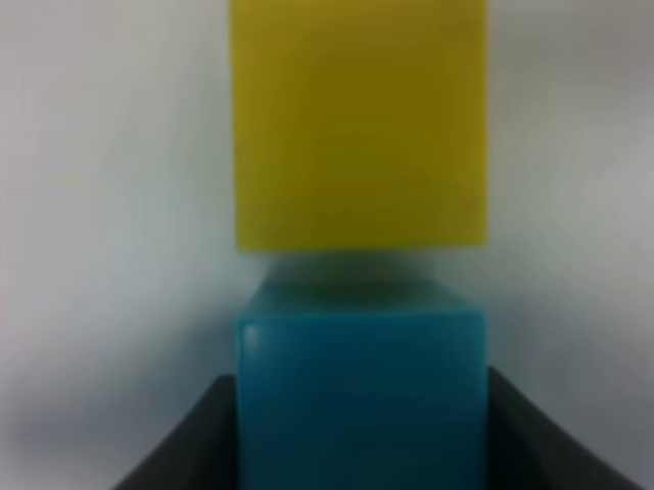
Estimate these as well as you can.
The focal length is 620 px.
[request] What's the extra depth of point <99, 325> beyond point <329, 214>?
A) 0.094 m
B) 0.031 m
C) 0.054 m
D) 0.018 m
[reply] B) 0.031 m
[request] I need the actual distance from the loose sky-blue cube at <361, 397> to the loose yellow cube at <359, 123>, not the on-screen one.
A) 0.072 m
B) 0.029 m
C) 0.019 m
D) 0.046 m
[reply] D) 0.046 m
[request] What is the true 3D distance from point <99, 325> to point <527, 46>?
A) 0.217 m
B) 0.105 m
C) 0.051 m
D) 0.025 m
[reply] B) 0.105 m
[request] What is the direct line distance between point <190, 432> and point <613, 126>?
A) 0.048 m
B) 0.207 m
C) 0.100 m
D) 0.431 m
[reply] C) 0.100 m
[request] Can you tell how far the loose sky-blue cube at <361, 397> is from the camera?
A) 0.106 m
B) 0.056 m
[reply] A) 0.106 m
